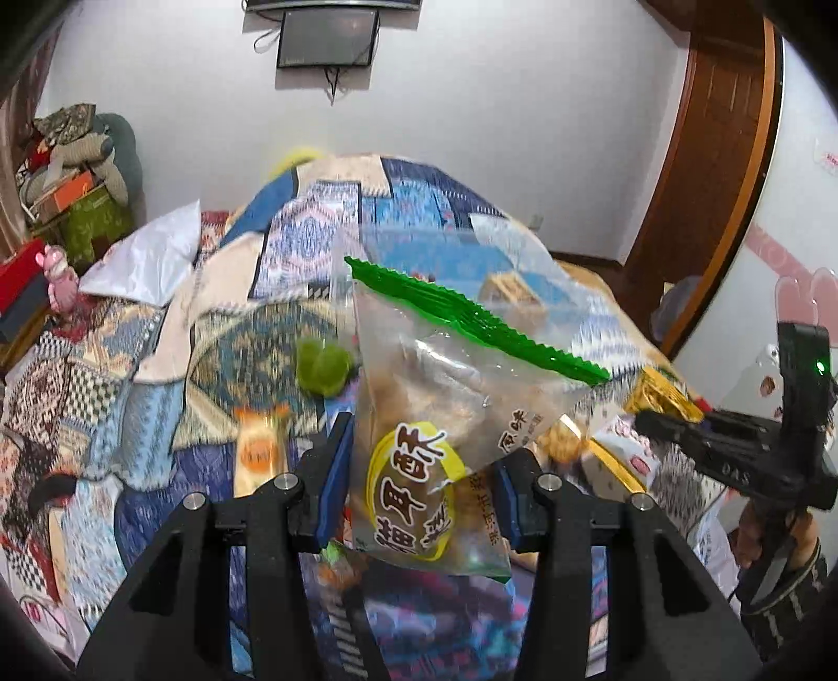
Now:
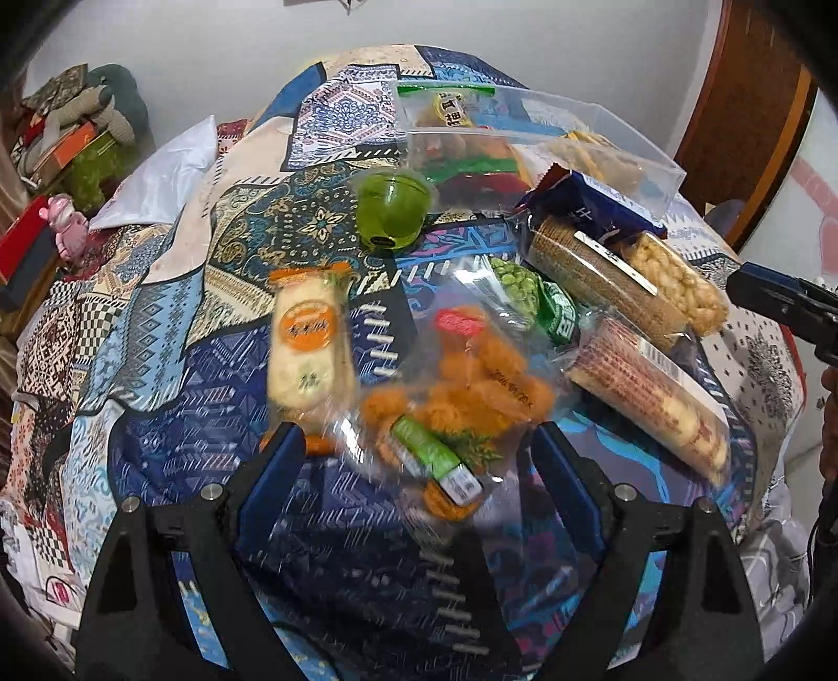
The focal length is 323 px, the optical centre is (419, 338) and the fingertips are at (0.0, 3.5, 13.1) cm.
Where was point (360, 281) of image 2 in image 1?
[297, 421]
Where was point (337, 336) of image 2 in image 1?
[278, 463]
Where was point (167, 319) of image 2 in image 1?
[155, 417]
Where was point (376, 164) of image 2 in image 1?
[322, 309]
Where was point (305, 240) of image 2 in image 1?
[262, 377]
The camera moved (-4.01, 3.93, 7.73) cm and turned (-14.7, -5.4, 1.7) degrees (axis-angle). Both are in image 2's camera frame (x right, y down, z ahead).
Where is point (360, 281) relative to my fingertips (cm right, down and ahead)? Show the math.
In image 1: (297, 421)
Lens distortion: too large to triangulate
Depth ≈ 19.0 cm
Right of the camera = (x - centre x) · depth / focal length = (360 - 419) · 19.0 / 323 = -3.5 cm
Down from the camera = (y - centre y) · depth / focal length = (281 - 338) · 19.0 / 323 = -3.4 cm
From the fingertips = (right, down, depth) - fingertips = (-3.5, -3.4, 19.0) - (0.0, 3.5, 13.1) = (-3.5, -6.9, 5.9) cm
Would the fingertips close on that exact spot? no
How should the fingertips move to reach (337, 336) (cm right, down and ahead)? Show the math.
In image 1: (278, 463)
Lens distortion: too large to triangulate
Depth ≈ 15.4 cm
Right of the camera = (x - centre x) · depth / focal length = (337 - 419) · 15.4 / 323 = -3.9 cm
Down from the camera = (y - centre y) · depth / focal length = (336 - 338) · 15.4 / 323 = -0.1 cm
From the fingertips = (right, down, depth) - fingertips = (-3.9, -0.1, 15.4) - (0.0, 3.5, 13.1) = (-3.9, -3.6, 2.3) cm
Would the fingertips close on that exact spot? no
